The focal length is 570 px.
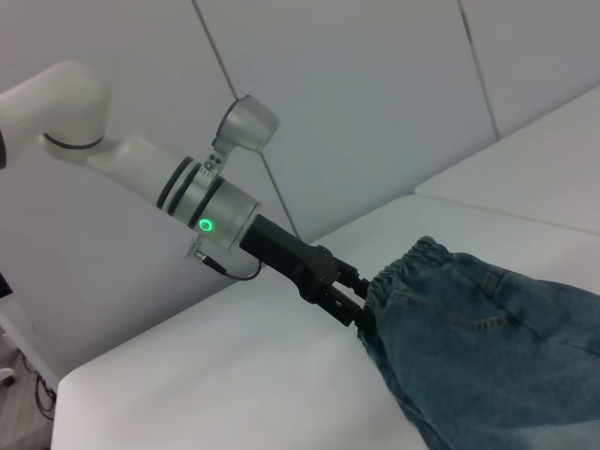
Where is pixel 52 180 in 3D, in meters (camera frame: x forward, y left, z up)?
(0.759, 0.336, 0.062)

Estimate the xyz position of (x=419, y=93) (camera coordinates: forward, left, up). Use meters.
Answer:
(0.910, -0.181, 0.214)

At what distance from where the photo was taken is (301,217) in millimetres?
893

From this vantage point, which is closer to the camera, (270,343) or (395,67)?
(270,343)

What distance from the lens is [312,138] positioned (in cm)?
86.5

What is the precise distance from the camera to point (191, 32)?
768mm

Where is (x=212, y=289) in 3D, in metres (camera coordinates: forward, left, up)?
(0.880, 0.145, -0.097)

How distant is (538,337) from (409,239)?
30.7cm

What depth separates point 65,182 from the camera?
766mm

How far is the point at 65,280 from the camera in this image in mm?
800

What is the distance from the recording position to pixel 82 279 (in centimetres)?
80.8

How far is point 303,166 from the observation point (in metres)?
0.871

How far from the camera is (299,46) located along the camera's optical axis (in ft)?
2.697

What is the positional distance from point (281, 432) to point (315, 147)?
1.586 ft

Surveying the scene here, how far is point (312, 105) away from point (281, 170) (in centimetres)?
10.7

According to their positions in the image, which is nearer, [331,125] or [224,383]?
[224,383]

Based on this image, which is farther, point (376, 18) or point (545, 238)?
point (376, 18)

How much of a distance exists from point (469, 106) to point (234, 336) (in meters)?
0.551

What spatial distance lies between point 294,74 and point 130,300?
16.14 inches

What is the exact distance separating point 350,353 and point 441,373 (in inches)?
4.62

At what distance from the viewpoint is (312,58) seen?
83.4cm
